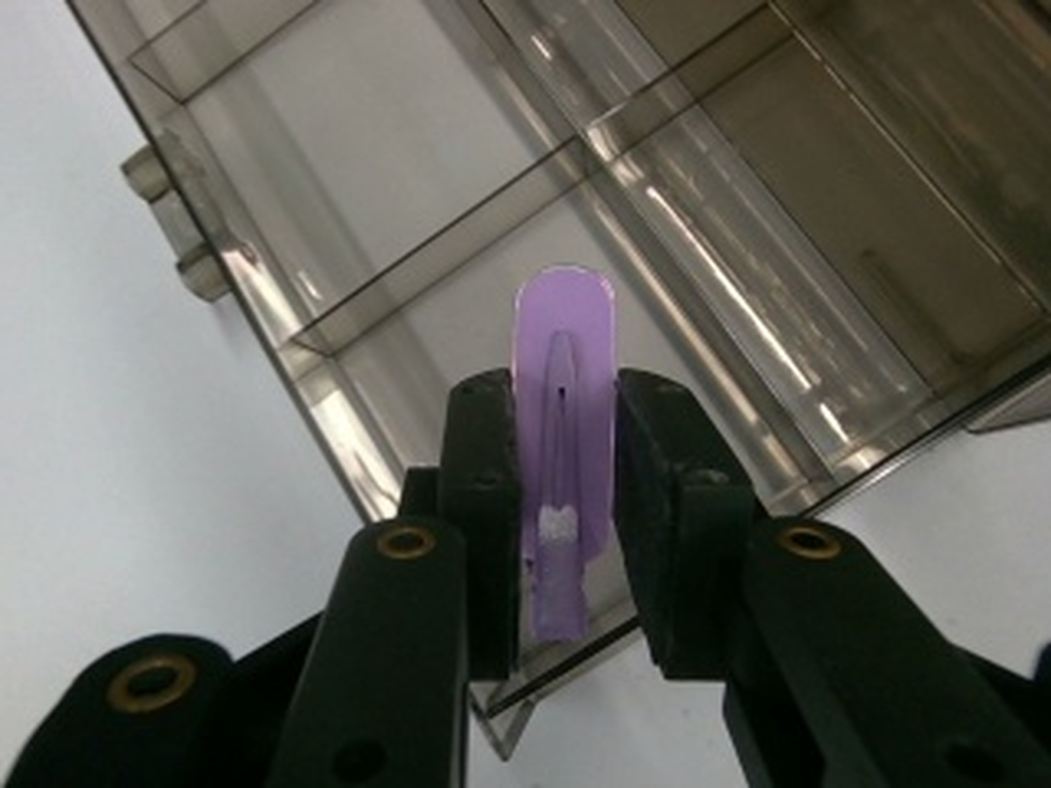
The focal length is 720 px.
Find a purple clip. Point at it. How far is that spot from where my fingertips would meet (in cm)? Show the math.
Where the fingertips would meet: pixel (564, 435), depth ≈ 11.2 cm
Purple clip: pixel (563, 326), depth ≈ 9.1 cm
Ahead = object depth − fingertip depth = 9.1 − 11.2 = -2.1 cm
Right of the fingertips ≈ -0.2 cm
Down from the fingertips ≈ -1.5 cm
Total distance = √(ahead² + right² + down²) = √((-2.1)² + (-0.2)² + (-1.5)²) = 2.6 cm
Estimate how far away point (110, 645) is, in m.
0.146
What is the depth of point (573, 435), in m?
0.093
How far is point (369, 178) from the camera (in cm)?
15.1
